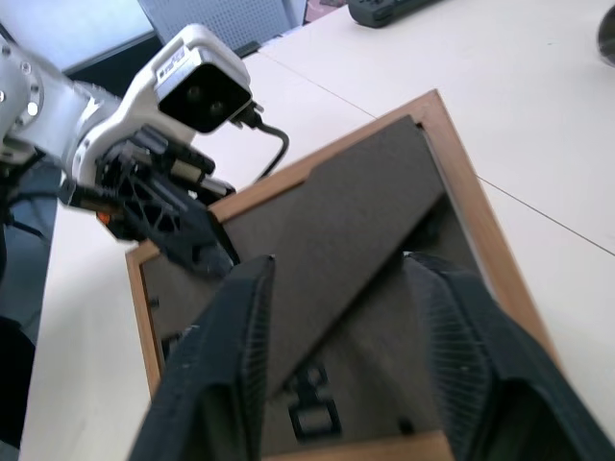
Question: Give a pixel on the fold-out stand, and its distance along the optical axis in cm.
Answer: [337, 230], 14.3 centimetres

